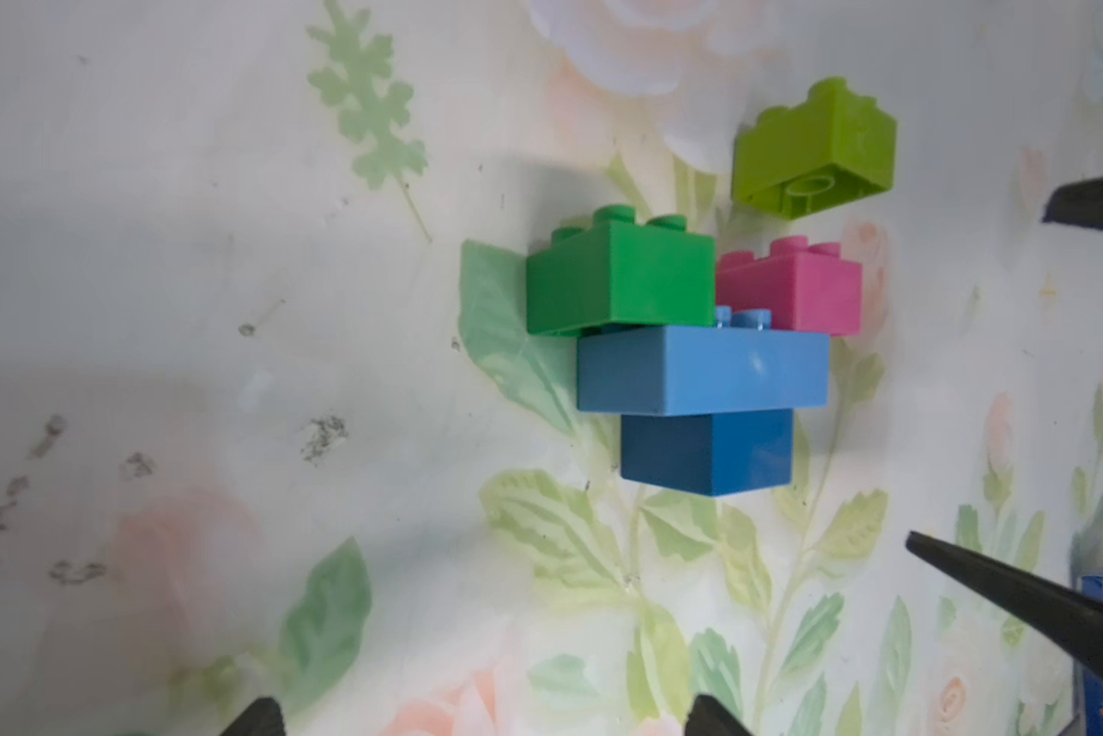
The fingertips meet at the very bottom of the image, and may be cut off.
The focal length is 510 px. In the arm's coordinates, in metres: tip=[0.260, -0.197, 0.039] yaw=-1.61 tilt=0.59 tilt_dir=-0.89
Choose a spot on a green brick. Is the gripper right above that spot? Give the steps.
Green brick: pixel (621, 282)
Where the gripper would land: (426, 645)
Error right in the picture ≈ 0.035 m
Error up in the picture ≈ 0.080 m
Picture right, in the arm's axes = (cos(yaw), sin(yaw)) = (cos(-1.61), sin(-1.61)) = (-0.039, -0.999)
Picture up, in the arm's axes = (-sin(yaw), cos(yaw)) = (0.999, -0.039)
Move = error right × picture right + error up × picture up = 0.035 × (-0.039, -0.999) + 0.080 × (0.999, -0.039) = (0.079, -0.038) m
Target = tip + move = (0.260, -0.197) + (0.079, -0.038) = (0.339, -0.235) m
Length of the move = √(0.079² + (-0.038)²) = 0.088 m
Lined up (within 0.02 m)? 0.088 ≥ 0.02, so no
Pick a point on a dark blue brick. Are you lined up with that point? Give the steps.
Dark blue brick: pixel (707, 455)
Where the gripper would land: (426, 645)
Error right in the picture ≈ 0.068 m
Error up in the picture ≈ 0.043 m
Picture right, in the arm's axes = (cos(yaw), sin(yaw)) = (cos(-1.61), sin(-1.61)) = (-0.039, -0.999)
Picture up, in the arm's axes = (-sin(yaw), cos(yaw)) = (0.999, -0.039)
Move = error right × picture right + error up × picture up = 0.068 × (-0.039, -0.999) + 0.043 × (0.999, -0.039) = (0.040, -0.070) m
Target = tip + move = (0.260, -0.197) + (0.040, -0.070) = (0.300, -0.267) m
Length of the move = √(0.040² + (-0.070)²) = 0.081 m
Lined up (within 0.02 m)? 0.081 ≥ 0.02, so no
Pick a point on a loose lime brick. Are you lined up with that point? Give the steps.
Loose lime brick: pixel (812, 151)
Where the gripper would land: (426, 645)
Error right in the picture ≈ 0.111 m
Error up in the picture ≈ 0.122 m
Picture right, in the arm's axes = (cos(yaw), sin(yaw)) = (cos(-1.61), sin(-1.61)) = (-0.039, -0.999)
Picture up, in the arm's axes = (-sin(yaw), cos(yaw)) = (0.999, -0.039)
Move = error right × picture right + error up × picture up = 0.111 × (-0.039, -0.999) + 0.122 × (0.999, -0.039) = (0.118, -0.116) m
Target = tip + move = (0.260, -0.197) + (0.118, -0.116) = (0.378, -0.313) m
Length of the move = √(0.118² + (-0.116)²) = 0.165 m
Lined up (within 0.02 m)? 0.165 ≥ 0.02, so no
